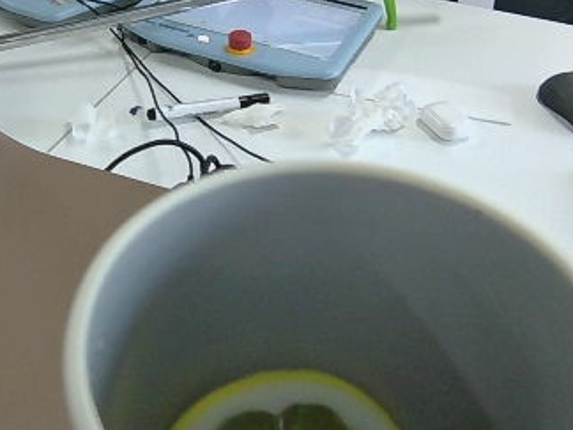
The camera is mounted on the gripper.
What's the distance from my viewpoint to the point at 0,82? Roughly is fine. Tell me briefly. From where the picture was taken, the point at 0,82 is about 94cm away.
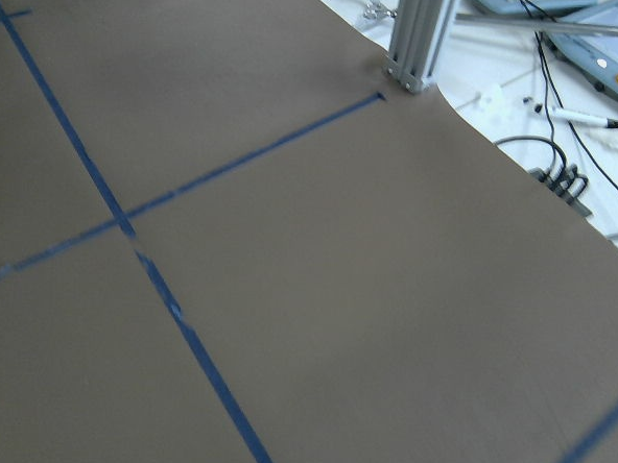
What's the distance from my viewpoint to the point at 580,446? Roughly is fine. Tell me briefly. From where the picture was taken, the point at 580,446 is about 38cm away.
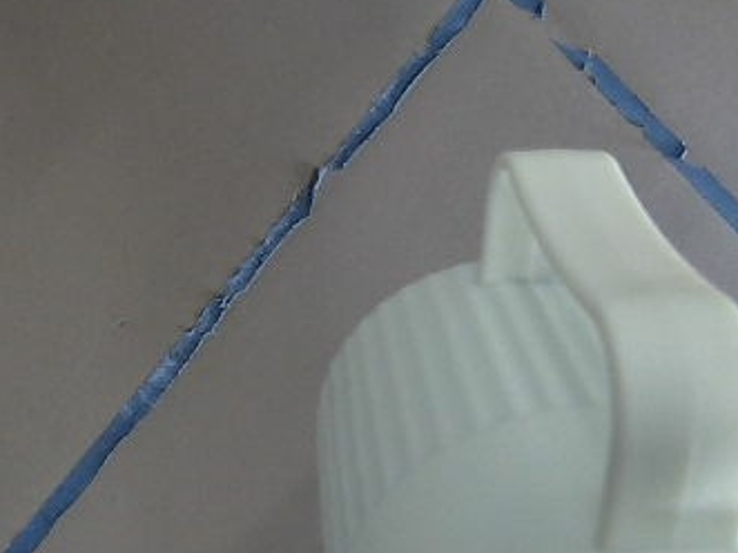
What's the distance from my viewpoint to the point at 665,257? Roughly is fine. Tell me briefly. From where the picture was taken, the point at 665,257 is about 21cm away.
